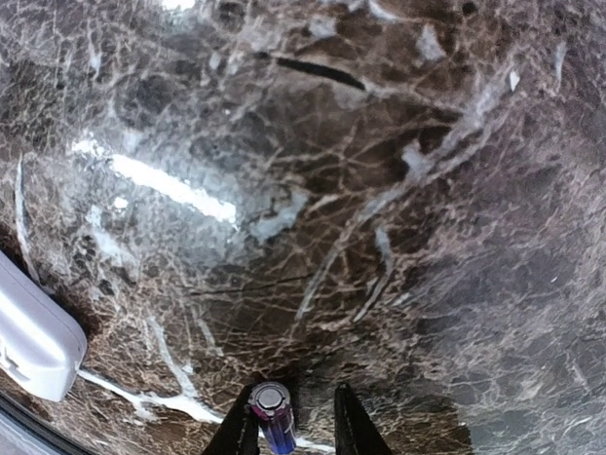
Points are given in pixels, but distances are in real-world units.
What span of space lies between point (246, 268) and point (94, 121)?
5.1cm

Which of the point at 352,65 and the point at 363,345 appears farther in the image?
the point at 363,345

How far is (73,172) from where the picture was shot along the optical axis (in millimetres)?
70

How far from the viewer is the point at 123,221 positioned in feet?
0.245

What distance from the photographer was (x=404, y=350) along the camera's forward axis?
0.084 meters

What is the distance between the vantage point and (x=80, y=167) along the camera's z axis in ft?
0.228

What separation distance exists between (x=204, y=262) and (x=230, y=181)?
0.022 meters

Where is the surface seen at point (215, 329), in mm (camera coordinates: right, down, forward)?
(-24, 28, 86)

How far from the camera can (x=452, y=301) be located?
0.077 metres

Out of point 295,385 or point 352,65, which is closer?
point 352,65

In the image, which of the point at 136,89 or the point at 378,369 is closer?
the point at 136,89

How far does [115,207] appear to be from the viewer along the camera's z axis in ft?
0.240

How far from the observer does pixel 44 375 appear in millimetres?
79

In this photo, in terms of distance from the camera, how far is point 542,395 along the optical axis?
0.092 meters

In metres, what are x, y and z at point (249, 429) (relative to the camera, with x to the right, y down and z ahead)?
(-0.013, 0.052, 0.075)

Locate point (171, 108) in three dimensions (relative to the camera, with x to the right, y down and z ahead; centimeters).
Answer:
(-2.7, -2.5, 6.3)

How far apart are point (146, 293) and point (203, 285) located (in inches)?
0.73

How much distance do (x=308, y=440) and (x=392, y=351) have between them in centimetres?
5.6

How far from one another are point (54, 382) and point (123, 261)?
0.056 meters

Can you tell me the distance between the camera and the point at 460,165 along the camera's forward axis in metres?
0.063

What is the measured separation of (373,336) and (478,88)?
2.52 inches
